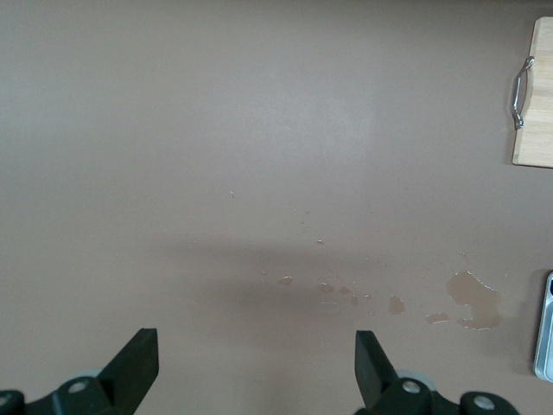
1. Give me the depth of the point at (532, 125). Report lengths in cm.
56.3 cm.
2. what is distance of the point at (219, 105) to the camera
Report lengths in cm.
58.6 cm.
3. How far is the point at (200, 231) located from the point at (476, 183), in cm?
49.7 cm.
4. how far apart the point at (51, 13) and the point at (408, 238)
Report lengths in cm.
74.2 cm.
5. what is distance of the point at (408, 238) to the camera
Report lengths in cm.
59.9 cm.
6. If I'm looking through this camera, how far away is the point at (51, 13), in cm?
58.1 cm.
